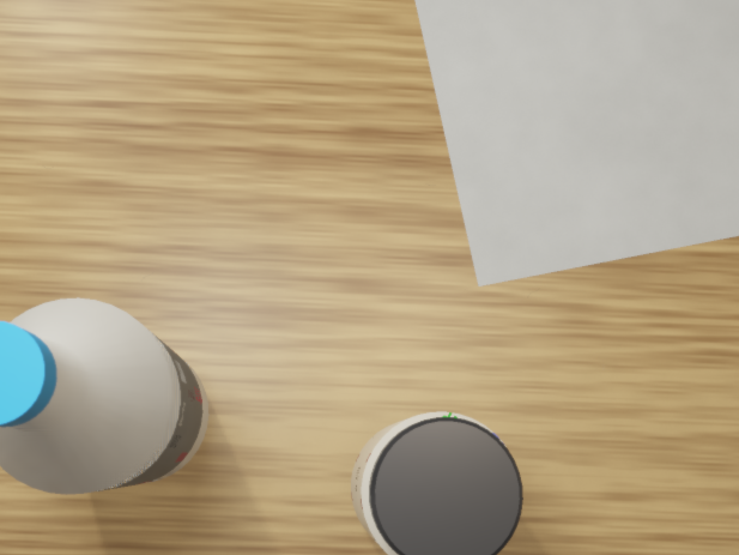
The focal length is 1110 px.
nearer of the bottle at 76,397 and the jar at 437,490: the bottle
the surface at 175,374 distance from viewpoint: 0.46 m
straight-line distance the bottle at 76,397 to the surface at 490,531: 0.21 m
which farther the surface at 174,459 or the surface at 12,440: the surface at 174,459
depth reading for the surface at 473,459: 0.49 m
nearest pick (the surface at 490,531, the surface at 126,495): the surface at 490,531
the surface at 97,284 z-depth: 0.62 m
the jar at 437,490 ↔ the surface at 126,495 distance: 0.20 m
